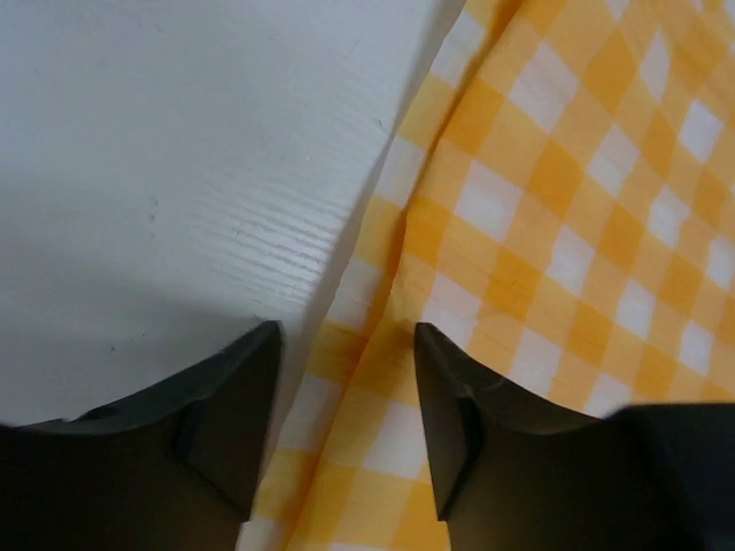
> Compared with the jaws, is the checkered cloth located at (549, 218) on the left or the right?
Pretty sure it's right.
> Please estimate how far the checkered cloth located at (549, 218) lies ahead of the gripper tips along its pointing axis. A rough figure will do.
Something like 2in.
